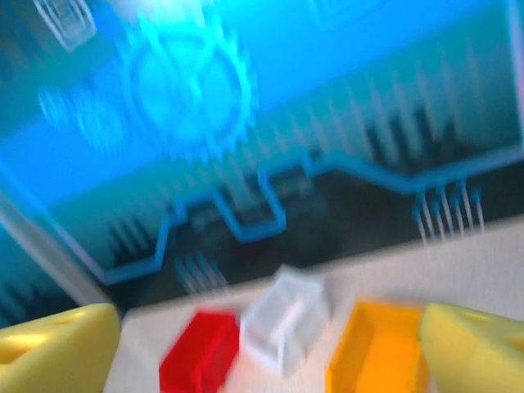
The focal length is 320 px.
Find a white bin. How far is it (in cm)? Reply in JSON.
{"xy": [275, 314], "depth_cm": 68.5}
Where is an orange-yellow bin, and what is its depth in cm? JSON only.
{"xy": [379, 358], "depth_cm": 52.0}
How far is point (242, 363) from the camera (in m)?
0.639
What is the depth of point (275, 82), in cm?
59.4
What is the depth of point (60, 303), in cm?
90.2
